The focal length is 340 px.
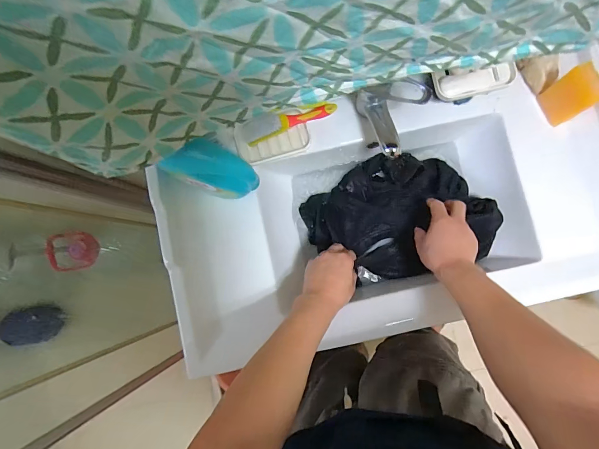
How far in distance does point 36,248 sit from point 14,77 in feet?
3.967

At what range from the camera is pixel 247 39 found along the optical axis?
24.2cm

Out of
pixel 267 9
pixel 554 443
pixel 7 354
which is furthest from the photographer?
pixel 7 354

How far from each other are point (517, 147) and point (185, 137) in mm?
604

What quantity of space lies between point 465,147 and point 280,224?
41.0cm

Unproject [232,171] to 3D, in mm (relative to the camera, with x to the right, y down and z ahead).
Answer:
(-105, -86, 559)

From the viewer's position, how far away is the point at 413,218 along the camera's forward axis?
2.156 ft

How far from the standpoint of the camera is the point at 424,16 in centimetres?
24.1

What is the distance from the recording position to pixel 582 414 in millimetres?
260

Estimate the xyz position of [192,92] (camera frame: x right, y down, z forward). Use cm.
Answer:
(-8.8, -11.1, 29.5)

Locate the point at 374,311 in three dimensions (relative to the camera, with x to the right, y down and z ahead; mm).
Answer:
(137, 157, 606)

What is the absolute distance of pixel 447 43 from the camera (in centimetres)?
27.2

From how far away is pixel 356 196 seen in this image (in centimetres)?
69.1

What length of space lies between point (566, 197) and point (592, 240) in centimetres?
9.0

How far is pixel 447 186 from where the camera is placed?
0.649 metres

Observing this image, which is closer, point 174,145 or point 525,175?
point 174,145

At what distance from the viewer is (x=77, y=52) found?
22.6cm

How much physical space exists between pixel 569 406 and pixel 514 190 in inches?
16.74

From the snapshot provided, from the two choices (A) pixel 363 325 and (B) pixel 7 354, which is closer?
(A) pixel 363 325

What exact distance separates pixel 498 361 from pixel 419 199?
0.367 m

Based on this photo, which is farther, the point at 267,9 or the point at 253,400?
the point at 253,400

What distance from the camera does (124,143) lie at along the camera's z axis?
31.6cm

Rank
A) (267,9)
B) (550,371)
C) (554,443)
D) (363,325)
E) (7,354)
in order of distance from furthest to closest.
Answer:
(7,354) > (363,325) > (550,371) > (554,443) > (267,9)
